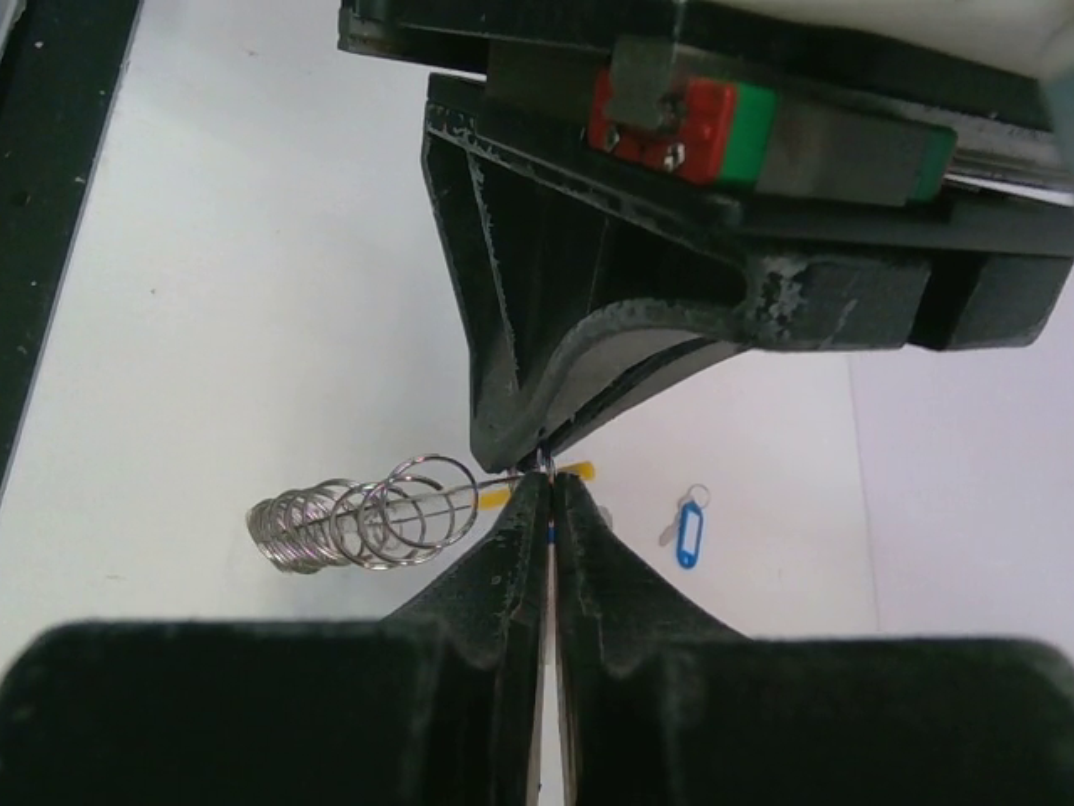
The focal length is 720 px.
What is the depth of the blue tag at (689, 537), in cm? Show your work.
Actual size ~ 4.8 cm
Edge pixels: (686, 568), (693, 503)
Apparent size = sqrt((693 - 686)**2 + (568 - 503)**2) = 65 px
Depth = focal length * actual size / apparent size = 720 * 4.8 / 65 = 53.2 cm
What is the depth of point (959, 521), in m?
0.669
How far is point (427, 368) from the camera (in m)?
0.396
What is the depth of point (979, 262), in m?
0.079
